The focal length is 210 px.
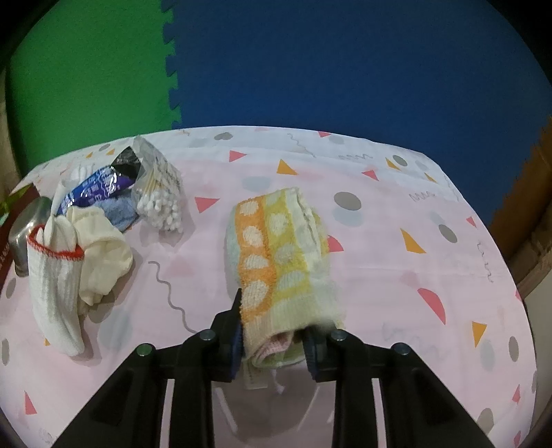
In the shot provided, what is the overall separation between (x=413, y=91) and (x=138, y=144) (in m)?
0.47

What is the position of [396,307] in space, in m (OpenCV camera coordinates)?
(0.093, 0.053, 0.133)

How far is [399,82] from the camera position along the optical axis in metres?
0.26

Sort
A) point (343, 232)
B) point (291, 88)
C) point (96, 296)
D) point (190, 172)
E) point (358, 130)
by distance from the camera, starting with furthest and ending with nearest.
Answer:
1. point (358, 130)
2. point (291, 88)
3. point (190, 172)
4. point (343, 232)
5. point (96, 296)

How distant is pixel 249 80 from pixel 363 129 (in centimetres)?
23.3

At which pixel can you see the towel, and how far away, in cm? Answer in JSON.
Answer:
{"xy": [279, 262], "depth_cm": 11.8}

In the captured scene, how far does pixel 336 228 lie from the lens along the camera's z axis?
0.19 meters

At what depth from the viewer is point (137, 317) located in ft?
0.39

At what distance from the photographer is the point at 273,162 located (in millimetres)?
263

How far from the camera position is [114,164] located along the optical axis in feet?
0.52

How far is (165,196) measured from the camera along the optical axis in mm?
146

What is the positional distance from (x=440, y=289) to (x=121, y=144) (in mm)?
553

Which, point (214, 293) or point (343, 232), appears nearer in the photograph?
point (214, 293)

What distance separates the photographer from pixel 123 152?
0.17m

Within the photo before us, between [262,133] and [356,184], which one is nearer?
[356,184]

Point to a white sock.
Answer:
[55, 289]

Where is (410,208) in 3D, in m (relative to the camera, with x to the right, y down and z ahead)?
(0.171, -0.037, 0.220)

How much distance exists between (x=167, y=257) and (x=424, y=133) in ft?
1.66

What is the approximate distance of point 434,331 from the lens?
0.12 metres
